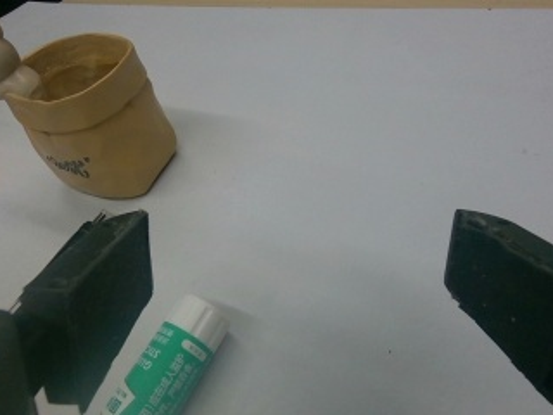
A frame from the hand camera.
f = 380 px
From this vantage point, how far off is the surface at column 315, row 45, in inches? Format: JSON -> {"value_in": 12.6}
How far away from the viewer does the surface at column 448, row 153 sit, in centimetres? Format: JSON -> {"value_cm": 21.7}
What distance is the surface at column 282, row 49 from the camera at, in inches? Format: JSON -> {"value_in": 12.9}
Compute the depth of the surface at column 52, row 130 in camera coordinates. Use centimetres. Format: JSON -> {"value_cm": 19.0}
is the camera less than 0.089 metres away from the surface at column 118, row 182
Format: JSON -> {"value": false}
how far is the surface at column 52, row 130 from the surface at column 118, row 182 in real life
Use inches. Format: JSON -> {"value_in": 1.8}
